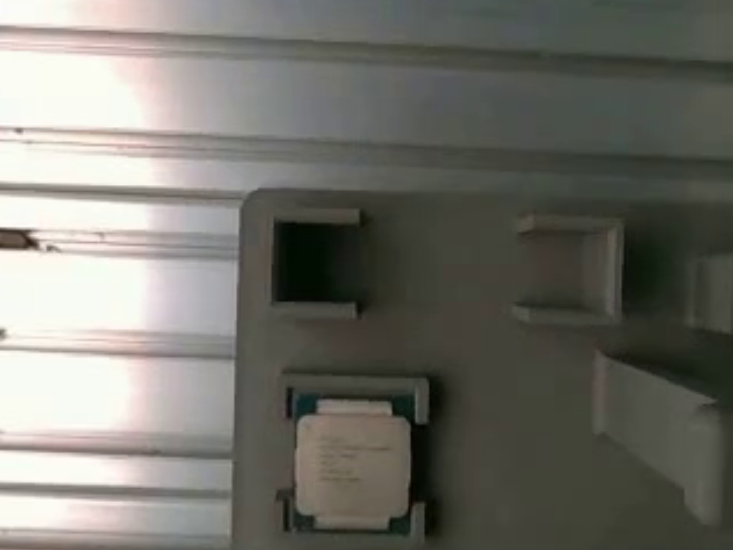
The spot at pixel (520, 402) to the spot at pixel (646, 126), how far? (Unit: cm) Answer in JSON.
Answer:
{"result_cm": 12.1}
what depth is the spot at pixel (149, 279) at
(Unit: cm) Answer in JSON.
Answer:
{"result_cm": 36.7}
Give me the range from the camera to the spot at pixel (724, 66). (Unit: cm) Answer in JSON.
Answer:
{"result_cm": 36.2}
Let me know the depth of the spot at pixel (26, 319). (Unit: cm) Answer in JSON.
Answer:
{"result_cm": 36.8}
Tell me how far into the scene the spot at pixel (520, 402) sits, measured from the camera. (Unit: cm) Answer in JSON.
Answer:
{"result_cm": 36.0}
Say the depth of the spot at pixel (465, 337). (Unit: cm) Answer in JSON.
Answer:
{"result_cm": 35.9}
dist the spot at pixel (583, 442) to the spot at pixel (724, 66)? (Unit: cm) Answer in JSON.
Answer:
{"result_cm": 16.1}
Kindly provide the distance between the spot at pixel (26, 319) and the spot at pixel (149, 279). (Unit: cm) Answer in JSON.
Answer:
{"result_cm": 5.1}
